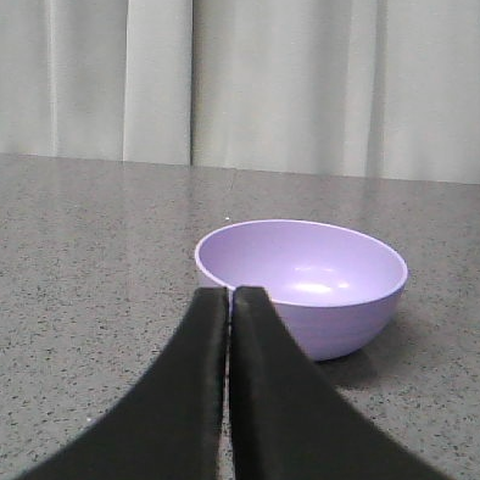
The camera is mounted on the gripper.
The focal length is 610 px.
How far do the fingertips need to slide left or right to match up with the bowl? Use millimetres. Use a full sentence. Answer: Seen from the wrist camera, the bowl is offset from the fingertips by 52mm right.
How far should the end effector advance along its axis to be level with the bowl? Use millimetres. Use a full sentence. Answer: Along the tool axis, the bowl sits beyond the tool tip by 274mm.
